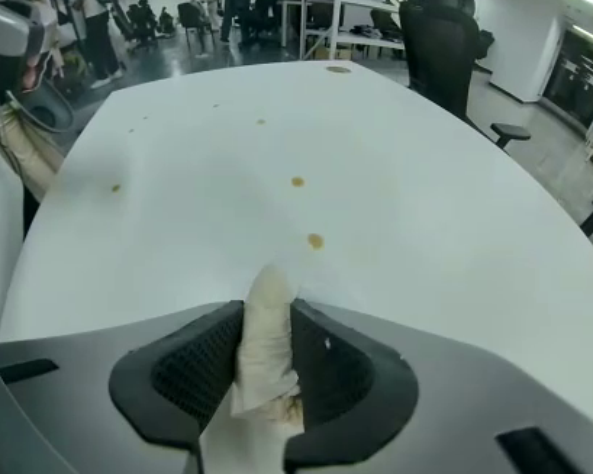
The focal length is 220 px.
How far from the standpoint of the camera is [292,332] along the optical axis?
111 mm

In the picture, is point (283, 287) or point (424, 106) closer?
point (283, 287)

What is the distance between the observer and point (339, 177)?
0.190 meters

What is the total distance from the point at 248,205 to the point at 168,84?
379 mm

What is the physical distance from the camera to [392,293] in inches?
5.32

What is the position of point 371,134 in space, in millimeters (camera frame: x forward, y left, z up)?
(240, -94, 120)

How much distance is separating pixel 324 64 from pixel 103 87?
3152 mm

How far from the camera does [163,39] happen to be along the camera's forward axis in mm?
2510

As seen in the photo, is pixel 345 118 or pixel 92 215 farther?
pixel 345 118

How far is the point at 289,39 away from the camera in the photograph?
2516 millimetres

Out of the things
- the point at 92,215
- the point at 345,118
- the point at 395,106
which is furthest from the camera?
the point at 395,106

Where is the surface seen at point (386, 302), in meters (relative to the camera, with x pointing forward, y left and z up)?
(0.132, -0.055, -0.040)

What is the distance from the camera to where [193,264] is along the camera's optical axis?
133mm

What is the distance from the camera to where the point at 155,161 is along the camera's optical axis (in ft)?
0.610

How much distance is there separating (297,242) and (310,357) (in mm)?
74

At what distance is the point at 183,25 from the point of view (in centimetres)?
212.6

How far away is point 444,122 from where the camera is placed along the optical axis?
285 mm

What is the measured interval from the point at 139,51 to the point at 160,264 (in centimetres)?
460.6

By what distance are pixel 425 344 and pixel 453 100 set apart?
0.888 metres

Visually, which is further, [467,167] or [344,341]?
[467,167]

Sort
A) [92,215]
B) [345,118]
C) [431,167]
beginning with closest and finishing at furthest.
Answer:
[92,215], [431,167], [345,118]

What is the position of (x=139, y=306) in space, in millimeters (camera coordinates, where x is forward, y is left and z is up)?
(113, 93, -46)

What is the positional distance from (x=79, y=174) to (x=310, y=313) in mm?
276
